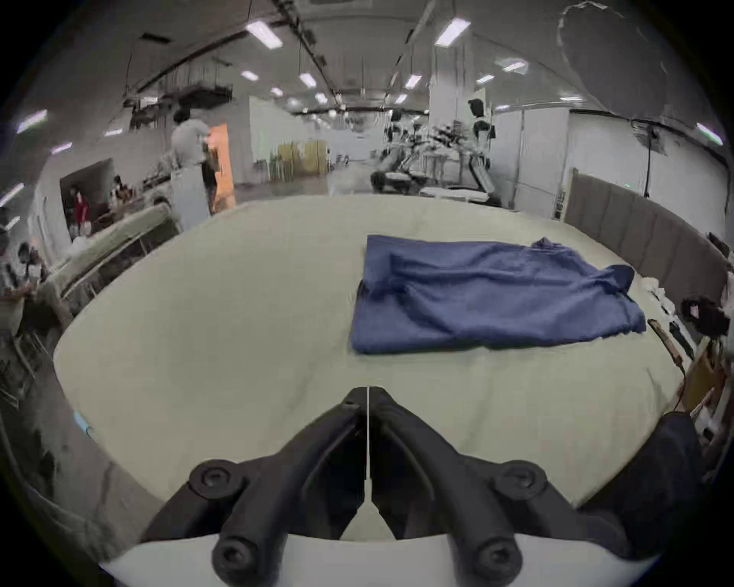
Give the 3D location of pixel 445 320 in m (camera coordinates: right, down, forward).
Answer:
(0.090, 0.031, 0.239)

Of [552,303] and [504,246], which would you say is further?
[504,246]

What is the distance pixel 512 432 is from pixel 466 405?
5.1cm

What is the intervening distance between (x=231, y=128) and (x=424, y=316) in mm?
7794

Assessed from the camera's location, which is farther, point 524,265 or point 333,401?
point 524,265

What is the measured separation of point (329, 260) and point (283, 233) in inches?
8.86

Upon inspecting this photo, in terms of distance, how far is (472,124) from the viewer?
181.0 centimetres

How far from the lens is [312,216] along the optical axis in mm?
638

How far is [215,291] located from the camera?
0.300m

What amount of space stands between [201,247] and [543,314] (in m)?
0.771

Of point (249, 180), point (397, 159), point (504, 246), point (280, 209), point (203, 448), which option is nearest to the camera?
point (203, 448)

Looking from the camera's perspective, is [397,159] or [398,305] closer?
[398,305]

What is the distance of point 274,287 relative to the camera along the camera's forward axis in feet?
1.005

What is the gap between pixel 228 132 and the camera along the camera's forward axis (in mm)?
4517

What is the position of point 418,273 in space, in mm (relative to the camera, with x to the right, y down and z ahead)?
(75, -31, 312)

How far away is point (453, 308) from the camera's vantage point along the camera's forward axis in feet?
0.859

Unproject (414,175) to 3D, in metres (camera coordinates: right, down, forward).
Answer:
(1.029, -2.604, 4.225)

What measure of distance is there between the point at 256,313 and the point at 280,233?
0.327 meters

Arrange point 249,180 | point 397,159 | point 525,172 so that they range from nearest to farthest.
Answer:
point 525,172 → point 397,159 → point 249,180

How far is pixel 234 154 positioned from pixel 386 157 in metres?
5.138

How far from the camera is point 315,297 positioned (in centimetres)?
28.6

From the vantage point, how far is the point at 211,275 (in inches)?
13.58

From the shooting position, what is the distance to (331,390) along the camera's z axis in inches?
6.89
